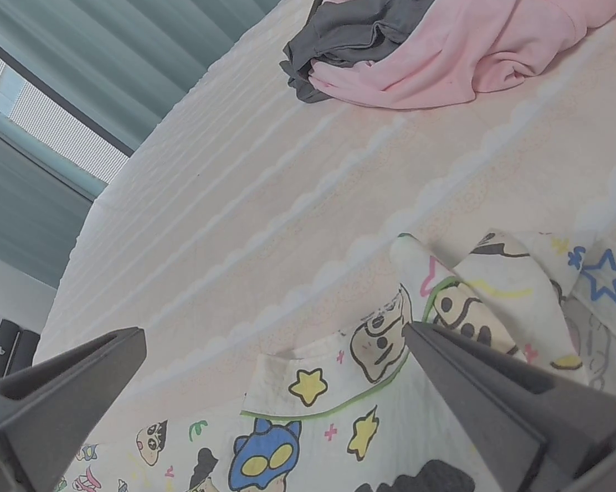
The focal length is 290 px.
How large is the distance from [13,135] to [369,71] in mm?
2024

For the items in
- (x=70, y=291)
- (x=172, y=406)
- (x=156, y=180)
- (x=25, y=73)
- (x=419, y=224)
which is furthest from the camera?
(x=25, y=73)

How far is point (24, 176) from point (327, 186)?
2.15 m

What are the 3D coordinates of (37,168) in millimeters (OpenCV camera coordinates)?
(-1695, -411, 1274)

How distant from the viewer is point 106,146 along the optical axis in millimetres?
1419

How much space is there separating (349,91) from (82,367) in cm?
27.9

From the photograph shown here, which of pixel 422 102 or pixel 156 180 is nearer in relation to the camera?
pixel 422 102

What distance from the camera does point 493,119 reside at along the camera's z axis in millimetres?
167

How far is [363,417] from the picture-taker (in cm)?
13.7

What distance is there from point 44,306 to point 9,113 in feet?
5.46

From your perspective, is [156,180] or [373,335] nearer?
[373,335]

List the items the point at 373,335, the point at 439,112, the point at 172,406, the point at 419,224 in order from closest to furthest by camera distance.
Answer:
the point at 373,335, the point at 419,224, the point at 439,112, the point at 172,406

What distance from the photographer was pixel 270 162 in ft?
1.03

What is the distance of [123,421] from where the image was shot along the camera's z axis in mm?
258

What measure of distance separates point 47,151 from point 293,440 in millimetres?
1992

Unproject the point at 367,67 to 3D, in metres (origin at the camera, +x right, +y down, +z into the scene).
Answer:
(0.063, -0.169, 0.242)

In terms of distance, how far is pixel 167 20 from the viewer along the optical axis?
0.97 m

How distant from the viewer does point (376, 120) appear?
0.24 m

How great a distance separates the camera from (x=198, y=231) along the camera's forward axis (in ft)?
1.13

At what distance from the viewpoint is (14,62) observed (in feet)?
2.83

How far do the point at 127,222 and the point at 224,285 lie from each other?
489 millimetres

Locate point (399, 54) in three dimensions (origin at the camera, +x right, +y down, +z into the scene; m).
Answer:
(0.083, -0.157, 0.206)

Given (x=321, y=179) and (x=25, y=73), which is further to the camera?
(x=25, y=73)
